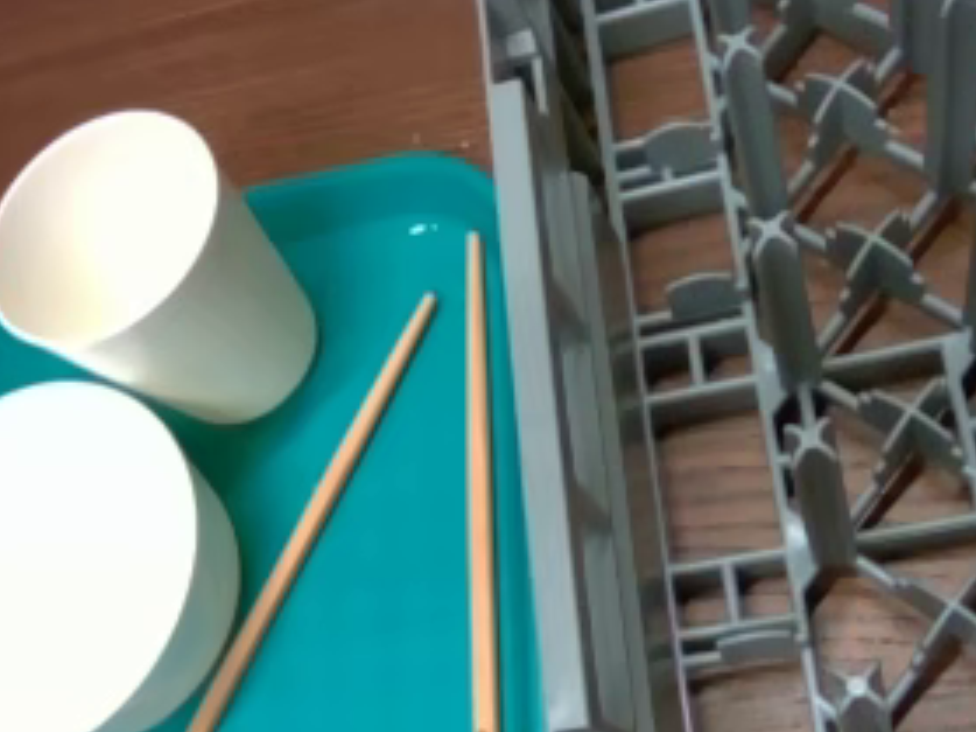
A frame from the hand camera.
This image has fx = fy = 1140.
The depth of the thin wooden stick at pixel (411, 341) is 37.9 cm.
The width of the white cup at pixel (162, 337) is 7.0 cm.
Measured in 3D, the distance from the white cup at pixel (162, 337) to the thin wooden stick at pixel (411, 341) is 8.2 cm.
